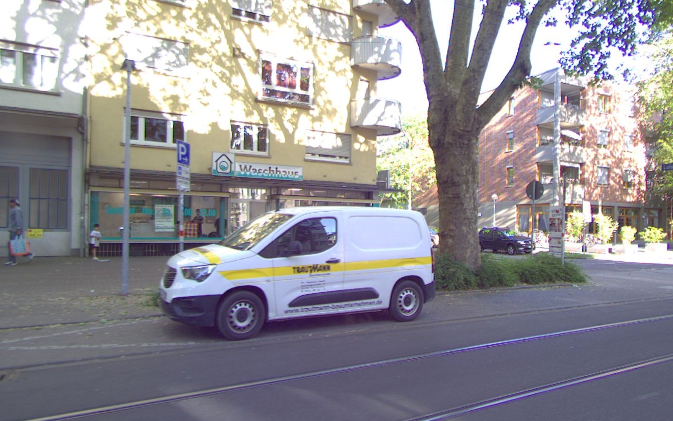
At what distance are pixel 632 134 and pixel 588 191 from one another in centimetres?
822

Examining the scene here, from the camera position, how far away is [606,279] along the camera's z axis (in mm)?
13350

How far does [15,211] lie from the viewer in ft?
46.0

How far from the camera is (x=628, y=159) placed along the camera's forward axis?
43.3 meters

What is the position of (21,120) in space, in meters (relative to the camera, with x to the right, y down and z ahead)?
(-10.61, -2.90, 16.12)

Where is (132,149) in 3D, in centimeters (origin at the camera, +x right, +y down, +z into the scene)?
(-767, -220, 1801)

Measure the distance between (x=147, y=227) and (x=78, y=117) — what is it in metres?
4.55

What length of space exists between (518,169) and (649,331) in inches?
1439

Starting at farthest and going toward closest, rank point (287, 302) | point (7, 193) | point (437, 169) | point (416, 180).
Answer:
point (416, 180) > point (7, 193) > point (437, 169) > point (287, 302)

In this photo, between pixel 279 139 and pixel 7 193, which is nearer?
pixel 7 193

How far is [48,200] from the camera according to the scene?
1678 centimetres

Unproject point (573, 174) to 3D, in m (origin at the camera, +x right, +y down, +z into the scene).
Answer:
(20.40, -2.98, 41.23)

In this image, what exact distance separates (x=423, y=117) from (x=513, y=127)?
33386 mm

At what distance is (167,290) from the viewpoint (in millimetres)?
6284

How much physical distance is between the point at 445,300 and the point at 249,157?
12.9 metres

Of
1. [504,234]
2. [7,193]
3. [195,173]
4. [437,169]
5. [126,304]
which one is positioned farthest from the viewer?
[504,234]

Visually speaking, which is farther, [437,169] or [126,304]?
[437,169]

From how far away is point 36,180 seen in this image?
16598 millimetres

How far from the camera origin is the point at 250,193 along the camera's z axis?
81.3 ft

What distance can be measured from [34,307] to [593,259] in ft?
69.4

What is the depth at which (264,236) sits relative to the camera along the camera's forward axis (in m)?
6.62

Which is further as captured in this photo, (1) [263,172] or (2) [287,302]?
(1) [263,172]

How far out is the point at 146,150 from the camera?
59.9 ft
